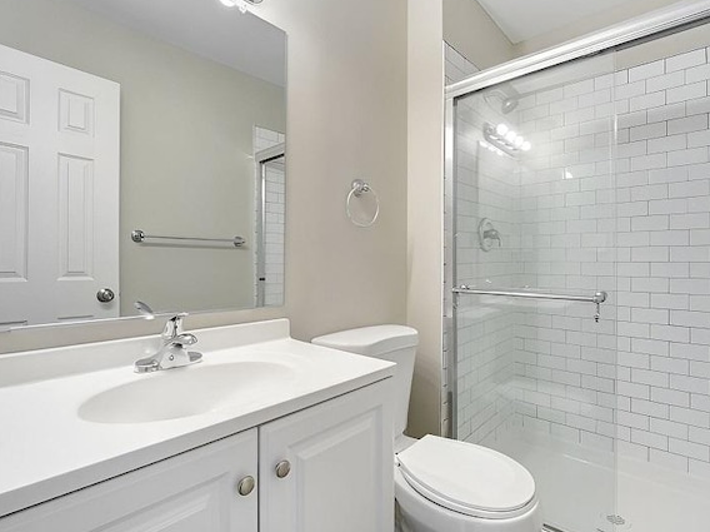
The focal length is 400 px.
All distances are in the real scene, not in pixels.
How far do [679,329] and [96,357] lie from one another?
101 inches

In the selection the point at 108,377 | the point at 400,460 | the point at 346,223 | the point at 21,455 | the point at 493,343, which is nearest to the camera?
the point at 21,455

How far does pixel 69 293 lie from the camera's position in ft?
3.35

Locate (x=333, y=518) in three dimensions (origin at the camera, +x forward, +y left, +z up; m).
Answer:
(0.90, 0.05, -0.57)

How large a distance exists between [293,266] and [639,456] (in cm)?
212

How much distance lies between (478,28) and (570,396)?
6.62 ft

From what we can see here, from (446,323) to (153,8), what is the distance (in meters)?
1.63

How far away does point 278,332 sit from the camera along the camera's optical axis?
4.56 ft

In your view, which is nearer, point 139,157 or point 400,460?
point 139,157

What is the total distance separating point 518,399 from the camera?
6.54 feet

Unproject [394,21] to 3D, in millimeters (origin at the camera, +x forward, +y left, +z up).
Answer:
(1965, -200, 1221)

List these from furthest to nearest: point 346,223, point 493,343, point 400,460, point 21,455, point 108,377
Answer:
point 493,343
point 346,223
point 400,460
point 108,377
point 21,455

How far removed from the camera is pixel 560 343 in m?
1.83

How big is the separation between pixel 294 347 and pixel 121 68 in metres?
0.92

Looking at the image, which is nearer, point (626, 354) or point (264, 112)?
point (264, 112)

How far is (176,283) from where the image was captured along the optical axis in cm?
121

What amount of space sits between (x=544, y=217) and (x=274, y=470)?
161 centimetres

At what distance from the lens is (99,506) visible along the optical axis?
571 millimetres

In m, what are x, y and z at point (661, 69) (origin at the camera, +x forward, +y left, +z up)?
(2.06, -1.66, 1.06)

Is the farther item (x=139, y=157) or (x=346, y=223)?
(x=346, y=223)

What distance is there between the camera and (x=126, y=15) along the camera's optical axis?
1.11m

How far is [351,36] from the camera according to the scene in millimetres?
1729

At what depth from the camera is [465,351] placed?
1945 mm
